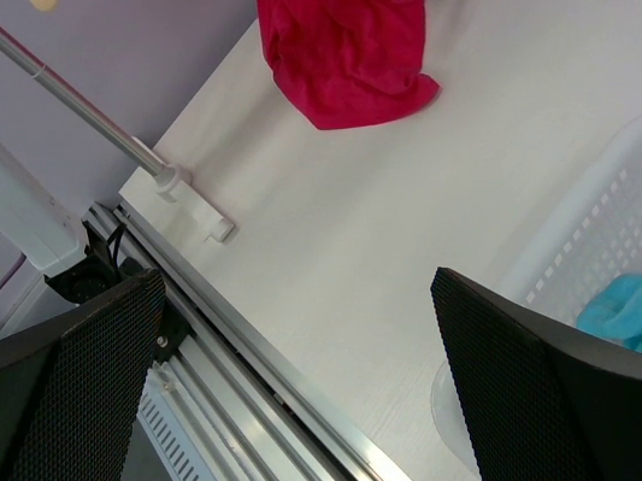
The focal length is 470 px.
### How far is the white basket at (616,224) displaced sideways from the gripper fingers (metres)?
0.220 meters to the right

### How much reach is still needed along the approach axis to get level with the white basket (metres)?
0.119 meters

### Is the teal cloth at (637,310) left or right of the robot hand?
right

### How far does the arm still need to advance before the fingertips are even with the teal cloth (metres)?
0.064 meters

